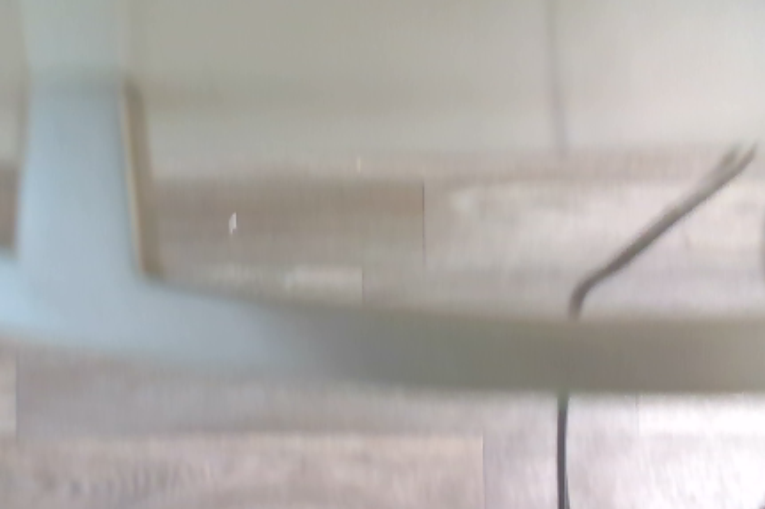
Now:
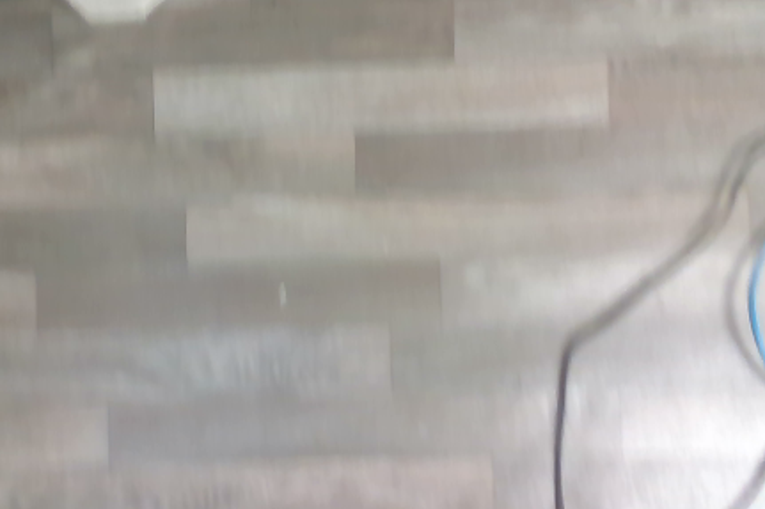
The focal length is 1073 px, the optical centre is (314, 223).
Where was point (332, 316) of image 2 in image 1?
[293, 260]
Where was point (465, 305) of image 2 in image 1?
[454, 249]
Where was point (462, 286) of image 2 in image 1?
[450, 226]
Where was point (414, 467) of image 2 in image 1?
[389, 443]
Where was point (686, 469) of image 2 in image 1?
[715, 449]
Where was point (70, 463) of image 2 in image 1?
out of view
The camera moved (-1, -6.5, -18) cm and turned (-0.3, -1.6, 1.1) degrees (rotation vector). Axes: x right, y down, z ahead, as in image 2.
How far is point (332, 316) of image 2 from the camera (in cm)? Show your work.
Match in image 1: (293, 260)
Lens distortion: small
With the camera's turn undone = (293, 260) rotated by (0.3, 1.6, -1.1) degrees = (324, 254)
Disparity in y = 254 - 316 = -62 px
Pixels from centre = 254 - 223 = 31 px
Depth = (focal length * move down - pixels from centre * move ahead) / disparity = (1073 * (-6.5) - 31 * (-18)) / (-62) = (-6974.5 - (-558)) / (-62) = -6416.5 / (-62) = 103.5 cm
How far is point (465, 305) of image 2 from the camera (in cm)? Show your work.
Match in image 1: (454, 249)
Lens distortion: small
With the camera's turn undone = (454, 249) rotated by (0.3, 1.6, -1.1) degrees = (485, 240)
Disparity in y = 240 - 305 = -65 px
Pixels from centre = 240 - 223 = 17 px
Depth = (focal length * move down - pixels from centre * move ahead) / disparity = (1073 * (-6.5) - 17 * (-18)) / (-65) = (-6974.5 - (-306)) / (-65) = -6668.5 / (-65) = 102.6 cm
